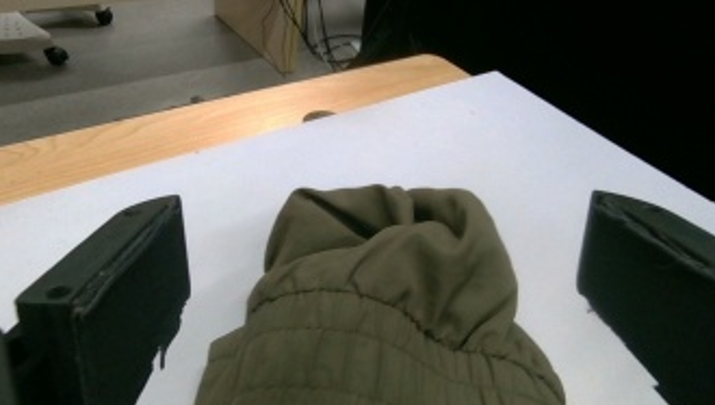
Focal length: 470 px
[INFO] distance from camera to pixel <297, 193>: 10.4 in.
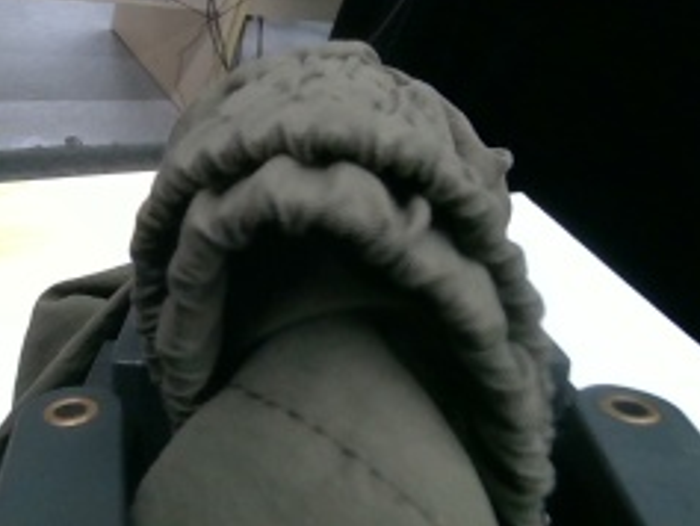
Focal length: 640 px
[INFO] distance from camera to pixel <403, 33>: 55.8 in.
